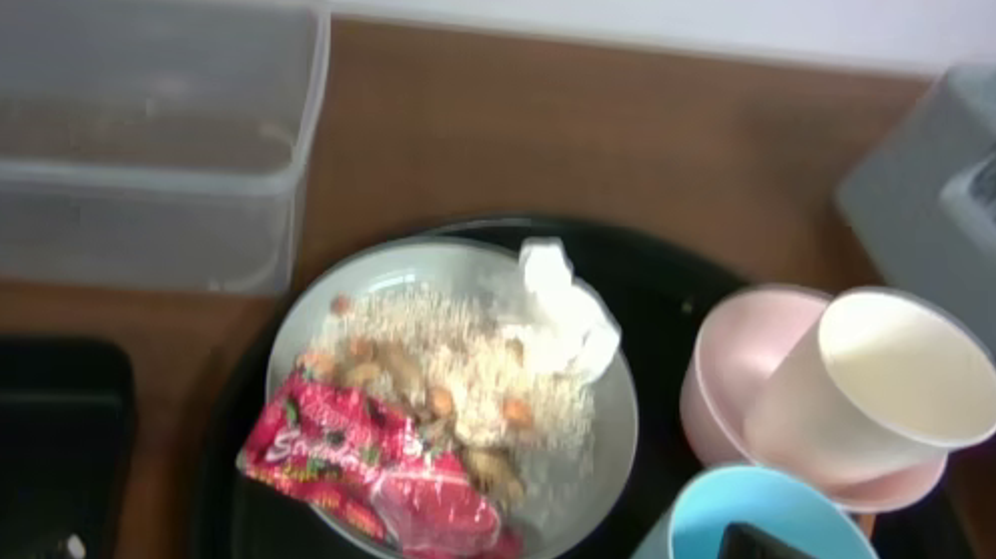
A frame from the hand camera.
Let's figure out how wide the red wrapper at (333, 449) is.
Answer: 4.9 centimeters
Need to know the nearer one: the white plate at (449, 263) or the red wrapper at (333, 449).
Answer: the red wrapper
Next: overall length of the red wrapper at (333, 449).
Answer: 12.6 centimeters
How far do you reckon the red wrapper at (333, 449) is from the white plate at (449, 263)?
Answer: 14.3 centimeters
